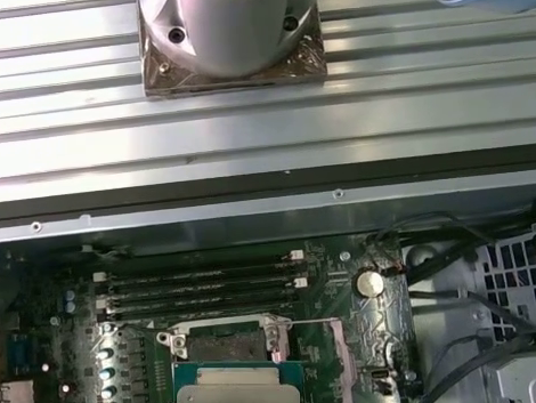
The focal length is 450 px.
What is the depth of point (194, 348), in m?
0.34
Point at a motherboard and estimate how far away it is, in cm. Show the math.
Position in the image: (103, 331)
Opposite edges: (5, 341), (417, 354)
Size in the image = √((417 - 5)² + (354 - 341)²) = 412 px
Actual size ≈ 30.7 cm
Depth = focal length · actual size / size in the image = 450 · 30.7 / 412 = 33.5 cm
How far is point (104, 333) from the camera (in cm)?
34.4
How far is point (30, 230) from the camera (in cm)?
20.5
